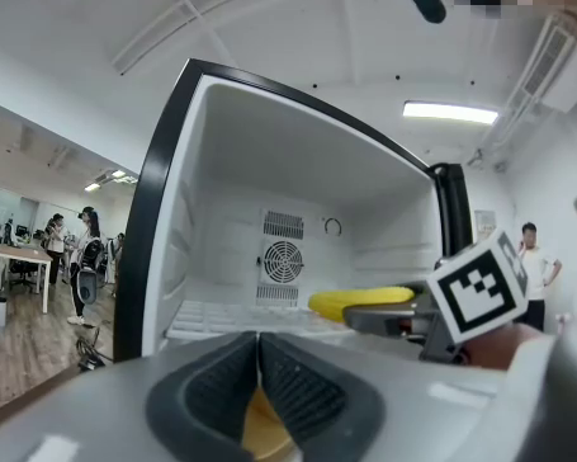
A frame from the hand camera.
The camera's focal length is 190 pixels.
**Question:** whats closer to the camera the spot at pixel [160, 305] or the spot at pixel [119, 221]
**Answer:** The spot at pixel [160, 305].

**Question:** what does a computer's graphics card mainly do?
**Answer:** it handles the work of drawing images and video for the screen.

**Question:** Roughly how far is the point at [362, 300] from the spot at pixel [160, 317] in the actual scene?
**Answer:** Roughly 22.5 centimetres.

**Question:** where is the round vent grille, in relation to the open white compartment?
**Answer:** in it, on the back wall

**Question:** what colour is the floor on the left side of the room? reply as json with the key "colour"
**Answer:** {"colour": "brown"}

**Question:** Is the point at [362, 300] more remote from the camera than the spot at pixel [142, 212]?
**Answer:** Yep.

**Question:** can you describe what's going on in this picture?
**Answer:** a gripper is up close in front of an open white compartment with a dark frame, which looks like a small fridge, and there's a yellow object near its opening. a cube with a black and white square marker sits to the right. behind it is a bright white room with a few people standing around and a wooden floor on the left.

